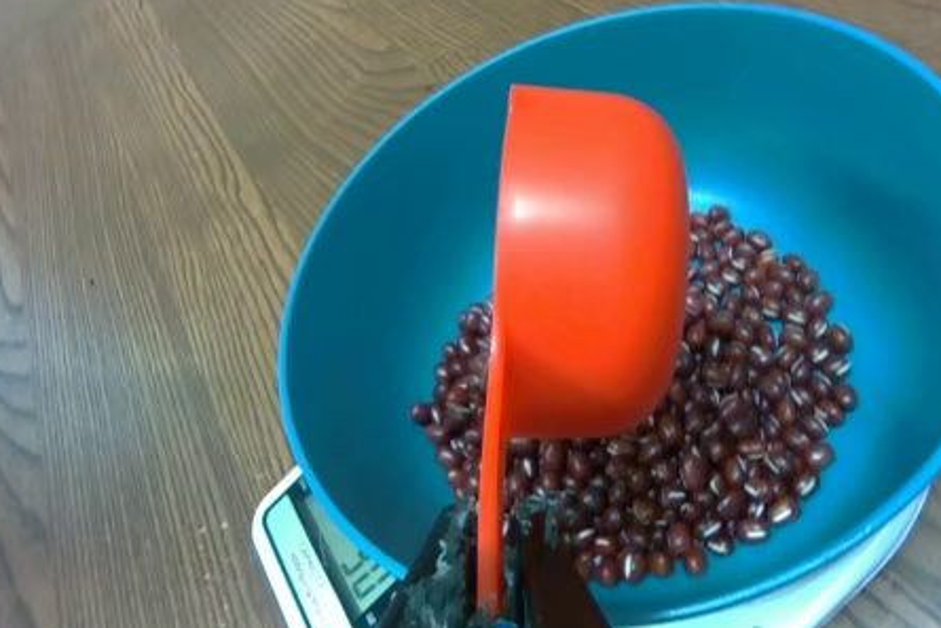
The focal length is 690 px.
Question: What lateral offset do the fingertips have to make up to be aligned with the blue bowl at (x=842, y=153)?
Answer: 88 millimetres right

Question: I need to know whether the white scale at (x=330, y=586) is less than 83 millimetres from the hand's fingertips.
Answer: No

Question: Which way and how far, on each of its three axes, should the hand travel to reach the scoop at (x=593, y=191)?
Answer: 12 millimetres right, 44 millimetres up, 22 millimetres forward

Question: As viewed from the wrist camera, by how much is the blue bowl at (x=842, y=153) above or below the gripper's line?
Answer: 29 millimetres up

Question: Compute the distance along the gripper's forward axis from the finger tips to the blue bowl at (x=842, y=153).
Answer: 111 millimetres

